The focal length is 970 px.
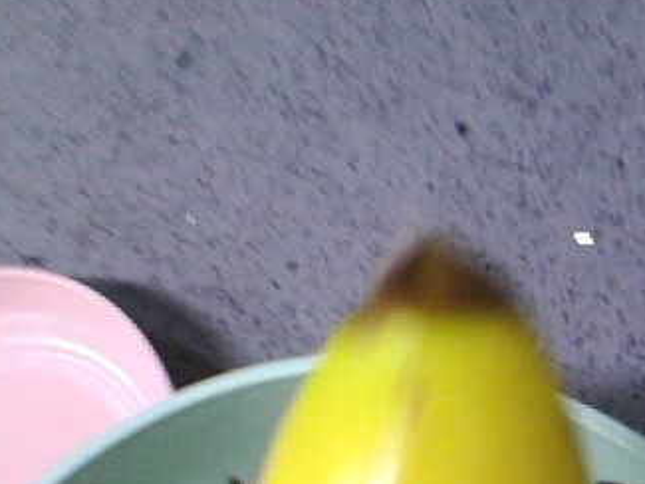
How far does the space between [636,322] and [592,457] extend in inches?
4.44

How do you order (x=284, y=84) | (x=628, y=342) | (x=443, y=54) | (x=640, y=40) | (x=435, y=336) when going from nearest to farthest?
(x=435, y=336), (x=628, y=342), (x=640, y=40), (x=443, y=54), (x=284, y=84)

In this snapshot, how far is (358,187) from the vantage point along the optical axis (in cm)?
32.8

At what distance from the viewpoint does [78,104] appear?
16.37 inches

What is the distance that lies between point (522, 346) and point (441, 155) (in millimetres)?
226

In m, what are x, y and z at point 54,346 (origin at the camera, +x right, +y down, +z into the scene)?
(-0.090, 0.035, 0.335)

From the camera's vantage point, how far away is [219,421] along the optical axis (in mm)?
195

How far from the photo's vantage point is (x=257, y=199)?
0.346 m

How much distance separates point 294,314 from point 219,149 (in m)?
0.082

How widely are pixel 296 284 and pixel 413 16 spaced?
109 mm

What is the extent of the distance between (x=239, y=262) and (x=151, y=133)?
80 millimetres

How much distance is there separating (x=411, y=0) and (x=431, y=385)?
28.6 cm

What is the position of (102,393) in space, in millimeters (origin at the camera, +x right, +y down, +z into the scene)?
(-71, 49, 317)

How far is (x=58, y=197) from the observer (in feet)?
1.291

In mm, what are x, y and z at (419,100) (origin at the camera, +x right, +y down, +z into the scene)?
(33, -48, 334)

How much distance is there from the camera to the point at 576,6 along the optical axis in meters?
0.323

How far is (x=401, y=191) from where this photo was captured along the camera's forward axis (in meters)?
0.320

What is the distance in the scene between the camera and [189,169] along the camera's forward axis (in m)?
0.368

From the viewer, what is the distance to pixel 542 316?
0.904 feet

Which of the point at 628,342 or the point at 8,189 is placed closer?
the point at 628,342

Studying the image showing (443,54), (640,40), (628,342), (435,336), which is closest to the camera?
(435,336)
